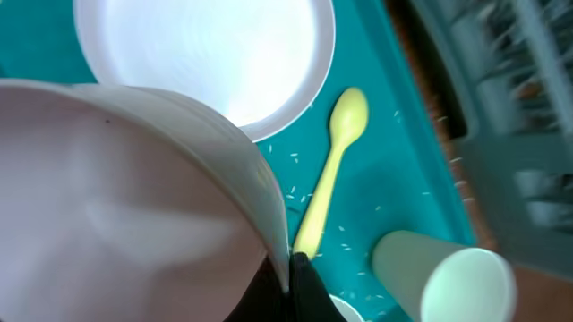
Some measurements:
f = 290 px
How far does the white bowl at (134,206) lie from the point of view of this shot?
~0.129 meters
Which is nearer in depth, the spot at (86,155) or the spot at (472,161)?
The spot at (86,155)
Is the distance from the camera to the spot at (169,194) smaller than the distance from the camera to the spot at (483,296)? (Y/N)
Y
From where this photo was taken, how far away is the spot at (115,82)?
~0.203 meters
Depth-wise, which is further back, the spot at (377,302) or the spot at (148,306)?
The spot at (377,302)
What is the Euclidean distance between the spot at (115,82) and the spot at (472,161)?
~0.317 meters
